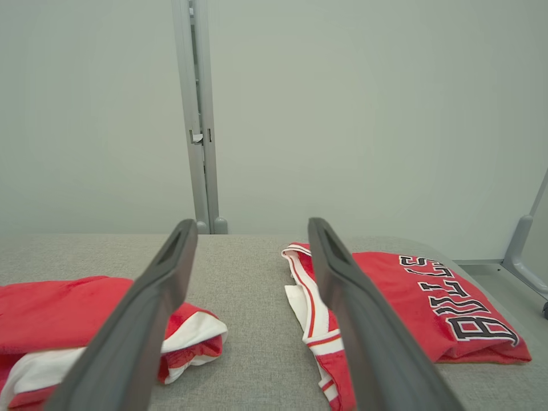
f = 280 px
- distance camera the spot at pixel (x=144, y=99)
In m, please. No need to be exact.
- roughly 0.65m
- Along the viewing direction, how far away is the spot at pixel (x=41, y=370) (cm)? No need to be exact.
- roughly 18cm
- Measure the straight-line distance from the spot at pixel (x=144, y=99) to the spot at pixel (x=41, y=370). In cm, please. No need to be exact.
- roughly 62cm
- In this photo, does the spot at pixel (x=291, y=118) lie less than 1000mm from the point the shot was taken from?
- yes
